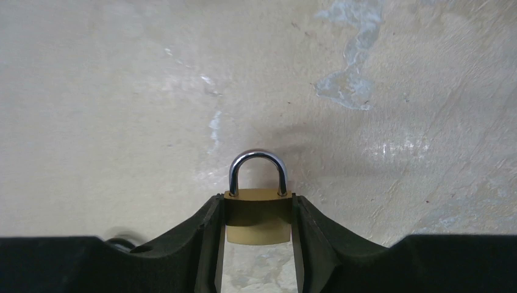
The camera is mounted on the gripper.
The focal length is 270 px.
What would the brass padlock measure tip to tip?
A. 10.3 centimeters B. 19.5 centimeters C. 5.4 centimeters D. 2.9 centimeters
C.
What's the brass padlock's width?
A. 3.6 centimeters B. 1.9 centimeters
A.
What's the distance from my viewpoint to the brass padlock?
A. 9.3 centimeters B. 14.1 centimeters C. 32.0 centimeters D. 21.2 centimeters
B.
